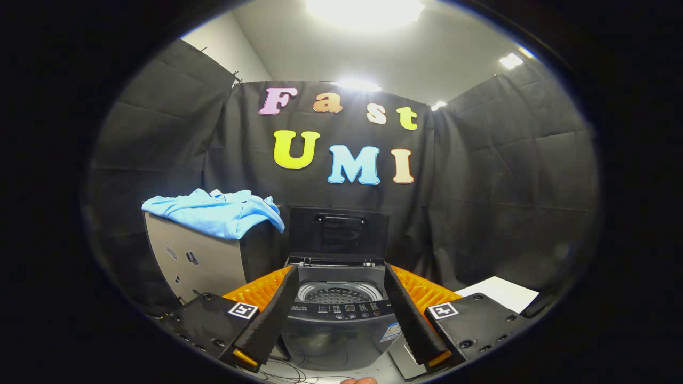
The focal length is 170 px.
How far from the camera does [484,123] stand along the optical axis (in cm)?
78.9

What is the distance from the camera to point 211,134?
893 millimetres

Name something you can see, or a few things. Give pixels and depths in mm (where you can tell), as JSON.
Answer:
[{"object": "light blue garment", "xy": [216, 212], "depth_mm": 298}, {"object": "white sheet", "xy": [501, 292]}, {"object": "dark top-loading washing machine", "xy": [339, 314], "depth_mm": 337}, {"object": "grey box", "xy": [195, 262]}]

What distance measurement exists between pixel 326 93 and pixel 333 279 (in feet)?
4.794

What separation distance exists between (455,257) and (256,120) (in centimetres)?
177.5

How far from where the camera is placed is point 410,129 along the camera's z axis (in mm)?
1279

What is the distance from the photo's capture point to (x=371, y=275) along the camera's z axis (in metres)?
0.605

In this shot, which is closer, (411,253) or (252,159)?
(252,159)

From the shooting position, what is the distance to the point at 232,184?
0.990 metres

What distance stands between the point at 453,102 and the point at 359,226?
142.5 cm

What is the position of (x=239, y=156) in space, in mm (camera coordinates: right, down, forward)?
(-742, -344, 1010)

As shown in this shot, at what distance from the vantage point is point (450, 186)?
106.4 centimetres

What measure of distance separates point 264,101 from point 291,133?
1.452 ft

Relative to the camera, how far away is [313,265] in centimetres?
57.3

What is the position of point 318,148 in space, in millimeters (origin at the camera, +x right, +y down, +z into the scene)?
(-196, -414, 1168)

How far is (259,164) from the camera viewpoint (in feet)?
3.506

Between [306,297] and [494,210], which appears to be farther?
[494,210]

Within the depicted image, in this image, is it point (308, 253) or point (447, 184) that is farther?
point (447, 184)
